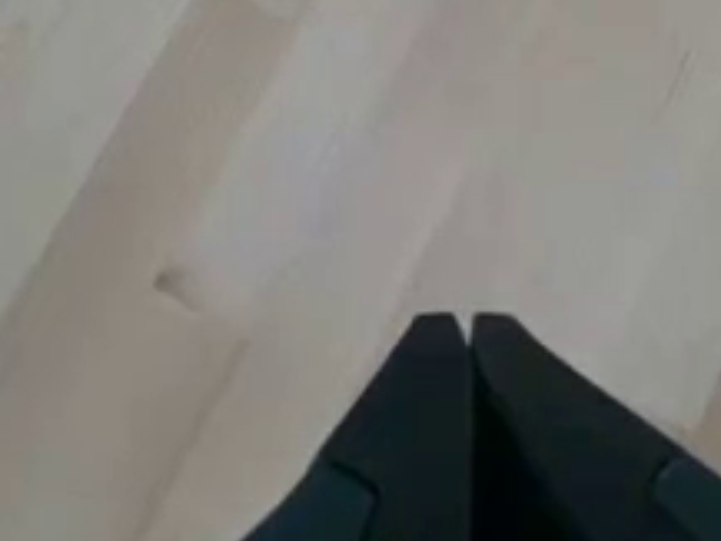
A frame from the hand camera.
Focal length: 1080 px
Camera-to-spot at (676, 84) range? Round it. 49 cm
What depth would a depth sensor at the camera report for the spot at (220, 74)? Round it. 47 cm
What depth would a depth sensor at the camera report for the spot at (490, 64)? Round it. 48 cm
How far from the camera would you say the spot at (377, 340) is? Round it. 46 cm
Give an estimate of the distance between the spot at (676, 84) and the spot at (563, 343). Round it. 13 cm
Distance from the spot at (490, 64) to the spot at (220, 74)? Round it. 12 cm
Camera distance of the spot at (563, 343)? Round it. 47 cm
